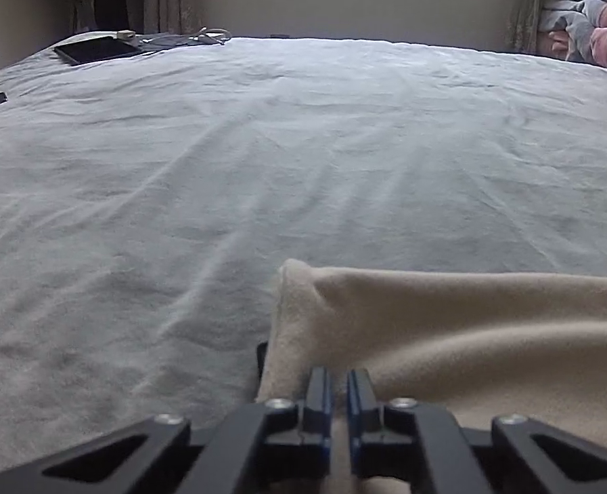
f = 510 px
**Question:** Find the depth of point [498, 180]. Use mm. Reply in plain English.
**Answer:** From the look of it, point [498, 180] is 390 mm from the camera.

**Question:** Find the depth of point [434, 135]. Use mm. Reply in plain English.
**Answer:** From the look of it, point [434, 135] is 496 mm from the camera.

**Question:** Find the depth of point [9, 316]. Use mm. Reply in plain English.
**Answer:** From the look of it, point [9, 316] is 224 mm from the camera.

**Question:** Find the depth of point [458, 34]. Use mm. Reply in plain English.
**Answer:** From the look of it, point [458, 34] is 2100 mm from the camera.

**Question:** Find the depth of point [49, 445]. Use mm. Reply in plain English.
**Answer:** From the look of it, point [49, 445] is 158 mm from the camera.

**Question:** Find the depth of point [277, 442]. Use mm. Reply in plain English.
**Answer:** From the look of it, point [277, 442] is 99 mm from the camera.

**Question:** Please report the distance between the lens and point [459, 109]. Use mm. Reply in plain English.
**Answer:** The camera sees point [459, 109] at a depth of 597 mm.

